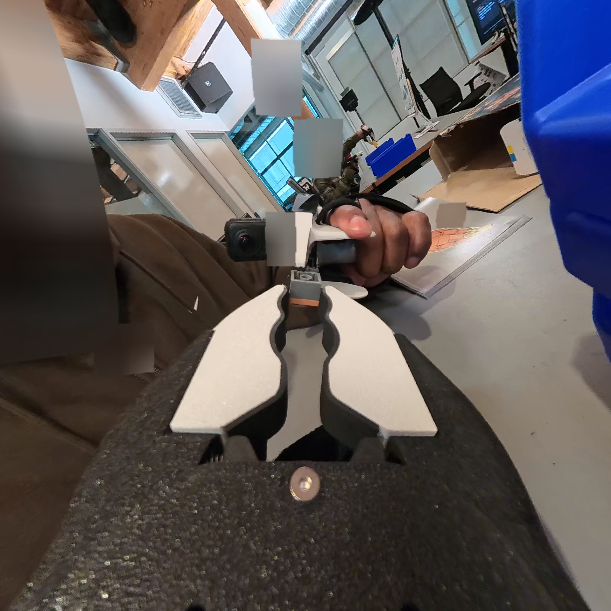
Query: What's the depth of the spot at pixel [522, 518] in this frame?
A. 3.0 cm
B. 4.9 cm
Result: B.
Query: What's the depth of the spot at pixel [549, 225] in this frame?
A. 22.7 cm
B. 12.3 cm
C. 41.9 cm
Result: A.
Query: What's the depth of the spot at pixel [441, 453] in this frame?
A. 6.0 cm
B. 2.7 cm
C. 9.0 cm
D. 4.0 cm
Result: A.
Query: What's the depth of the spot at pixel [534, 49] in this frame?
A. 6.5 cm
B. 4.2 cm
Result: A.
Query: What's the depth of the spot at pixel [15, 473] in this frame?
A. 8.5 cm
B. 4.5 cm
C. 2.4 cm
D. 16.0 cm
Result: D.
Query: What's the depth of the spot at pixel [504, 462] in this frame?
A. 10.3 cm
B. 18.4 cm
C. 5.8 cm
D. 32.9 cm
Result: C.
